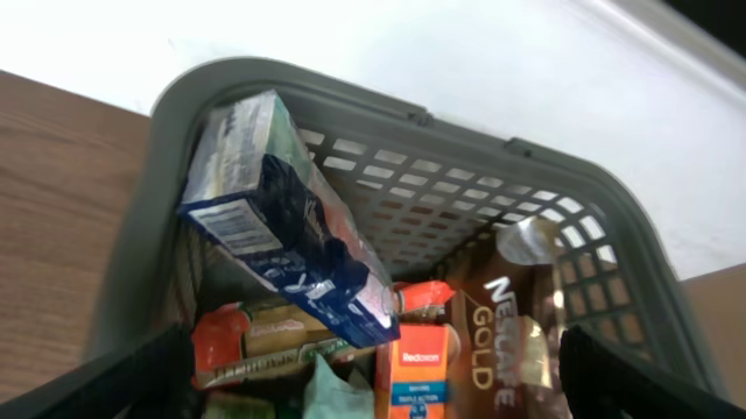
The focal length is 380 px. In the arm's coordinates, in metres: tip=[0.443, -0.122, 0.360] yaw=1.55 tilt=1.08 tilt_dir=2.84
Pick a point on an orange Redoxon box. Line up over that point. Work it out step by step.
Orange Redoxon box: pixel (410, 359)
Where the gripper would land: (277, 384)
Offset right in the image ≈ 0.177 m
Offset up in the image ≈ 0.055 m
Image right, in the arm's axes = (cos(yaw), sin(yaw)) = (cos(1.55), sin(1.55)) = (0.021, 1.000)
Image up, in the arm's axes = (-sin(yaw), cos(yaw)) = (-1.000, 0.021)
Move = offset right × image right + offset up × image up = 0.177 × (0.021, 1.000) + 0.055 × (-1.000, 0.021) = (-0.051, 0.178) m
Goal = tip + move = (0.443, -0.122) + (-0.051, 0.178) = (0.392, 0.056) m
Distance to move = √((-0.051)² + 0.178²) = 0.185 m
Lined up already (within 0.02 m)? 0.185 ≥ 0.02, so no
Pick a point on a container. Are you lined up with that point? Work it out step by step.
Container: pixel (434, 180)
Where the gripper would land: (277, 384)
Offset right in the image ≈ 0.135 m
Offset up in the image ≈ 0.189 m
Image right, in the arm's axes = (cos(yaw), sin(yaw)) = (cos(1.55), sin(1.55)) = (0.021, 1.000)
Image up, in the arm's axes = (-sin(yaw), cos(yaw)) = (-1.000, 0.021)
Move = offset right × image right + offset up × image up = 0.135 × (0.021, 1.000) + 0.189 × (-1.000, 0.021) = (-0.186, 0.139) m
Goal = tip + move = (0.443, -0.122) + (-0.186, 0.139) = (0.257, 0.017) m
Distance to move = √((-0.186)² + 0.139²) = 0.232 m
Lined up (within 0.02 m)? 0.232 ≥ 0.02, so no
